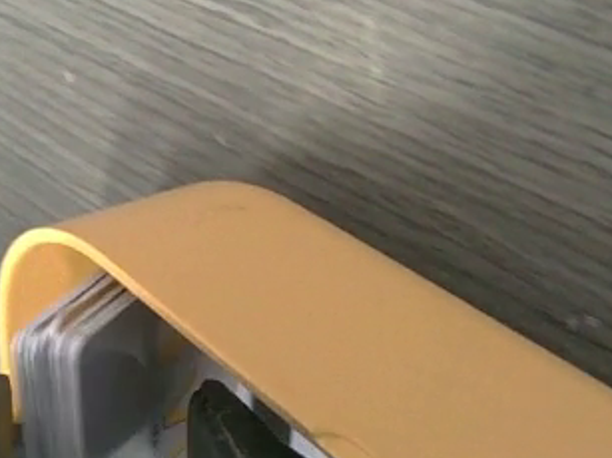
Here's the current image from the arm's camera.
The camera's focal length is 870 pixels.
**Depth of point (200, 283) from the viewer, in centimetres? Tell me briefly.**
From the lens, point (200, 283) is about 12.5 centimetres away.

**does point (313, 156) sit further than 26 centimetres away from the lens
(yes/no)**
no

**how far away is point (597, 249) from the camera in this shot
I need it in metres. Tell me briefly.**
Relative to the camera, point (597, 249) sits at a depth of 0.139 metres.

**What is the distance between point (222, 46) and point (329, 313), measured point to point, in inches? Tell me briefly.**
In the real scene, point (222, 46) and point (329, 313) are separated by 2.5 inches, point to point.

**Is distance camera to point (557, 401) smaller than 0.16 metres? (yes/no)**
yes

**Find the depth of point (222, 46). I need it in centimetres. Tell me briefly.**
From the viewpoint of this photo, point (222, 46) is 16.5 centimetres away.

